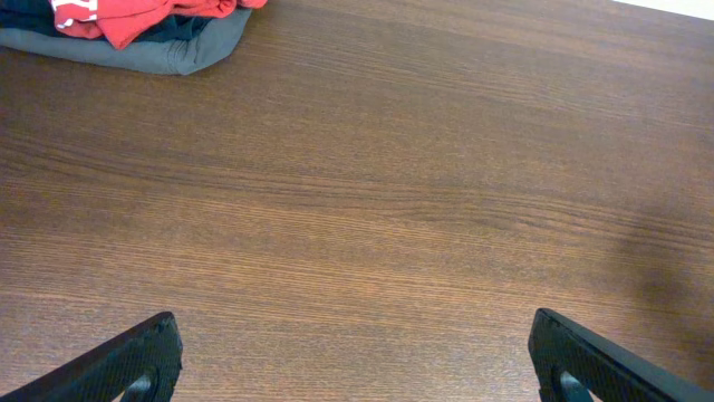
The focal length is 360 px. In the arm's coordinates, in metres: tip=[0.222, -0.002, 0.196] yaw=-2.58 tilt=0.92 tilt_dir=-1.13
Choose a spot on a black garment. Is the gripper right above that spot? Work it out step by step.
Black garment: at (36, 18)
Going straight down, the gripper lands at: (314, 362)
Offset right in the picture ≈ -0.280 m
Offset up in the picture ≈ 0.289 m
Picture right, in the arm's axes = (cos(yaw), sin(yaw)) = (cos(-2.58), sin(-2.58)) = (-0.846, -0.533)
Picture up, in the arm's axes = (-sin(yaw), cos(yaw)) = (0.533, -0.846)
Move = offset right × picture right + offset up × picture up = -0.280 × (-0.846, -0.533) + 0.289 × (0.533, -0.846) = (0.391, -0.095) m
Goal = tip + move = (0.222, -0.002) + (0.391, -0.095) = (0.613, -0.097) m
Length of the move = √(0.391² + (-0.095)²) = 0.402 m
Lined up (within 0.02 m)? 0.402 ≥ 0.02, so no
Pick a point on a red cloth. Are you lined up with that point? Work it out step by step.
Red cloth: at (87, 18)
Going straight down, the gripper lands at: (314, 362)
Offset right in the picture ≈ -0.219 m
Offset up in the picture ≈ 0.270 m
Picture right, in the arm's axes = (cos(yaw), sin(yaw)) = (cos(-2.58), sin(-2.58)) = (-0.846, -0.533)
Picture up, in the arm's axes = (-sin(yaw), cos(yaw)) = (0.533, -0.846)
Move = offset right × picture right + offset up × picture up = -0.219 × (-0.846, -0.533) + 0.270 × (0.533, -0.846) = (0.329, -0.112) m
Goal = tip + move = (0.222, -0.002) + (0.329, -0.112) = (0.551, -0.114) m
Length of the move = √(0.329² + (-0.112)²) = 0.348 m
Lined up (within 0.02 m)? 0.348 ≥ 0.02, so no
